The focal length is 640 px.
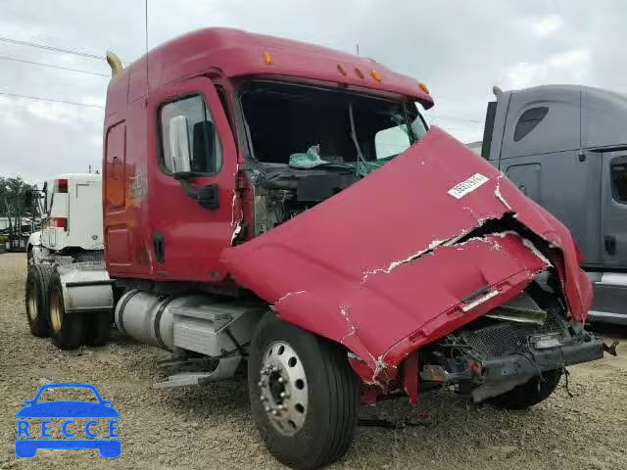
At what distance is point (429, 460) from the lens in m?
3.91

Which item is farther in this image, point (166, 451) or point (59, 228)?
point (59, 228)

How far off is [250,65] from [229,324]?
1.80m

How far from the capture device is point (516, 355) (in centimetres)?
348

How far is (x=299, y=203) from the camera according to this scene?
4340 mm

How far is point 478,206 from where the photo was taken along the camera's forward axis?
3539mm

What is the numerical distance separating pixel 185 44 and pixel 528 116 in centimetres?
529

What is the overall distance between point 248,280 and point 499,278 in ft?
4.88

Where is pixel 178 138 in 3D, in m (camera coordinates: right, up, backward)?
(-0.97, 0.70, -4.62)

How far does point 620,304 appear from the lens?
7.41 meters

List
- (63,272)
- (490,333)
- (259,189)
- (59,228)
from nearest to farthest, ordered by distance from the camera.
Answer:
(490,333) → (259,189) → (63,272) → (59,228)

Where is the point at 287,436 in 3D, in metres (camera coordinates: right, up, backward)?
(-0.15, -1.18, -3.74)

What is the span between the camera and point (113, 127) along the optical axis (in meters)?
6.14

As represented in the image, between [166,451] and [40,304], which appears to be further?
[40,304]

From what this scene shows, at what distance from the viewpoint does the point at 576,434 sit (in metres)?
4.43

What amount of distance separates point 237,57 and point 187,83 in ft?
1.88

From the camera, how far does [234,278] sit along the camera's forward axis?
13.4 ft

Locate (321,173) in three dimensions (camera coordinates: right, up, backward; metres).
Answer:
(0.06, 0.43, -4.49)

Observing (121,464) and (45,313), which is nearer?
(121,464)

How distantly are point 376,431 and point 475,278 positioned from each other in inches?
63.3

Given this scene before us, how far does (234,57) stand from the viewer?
174 inches

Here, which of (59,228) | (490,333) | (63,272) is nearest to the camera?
(490,333)

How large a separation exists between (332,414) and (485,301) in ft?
3.37
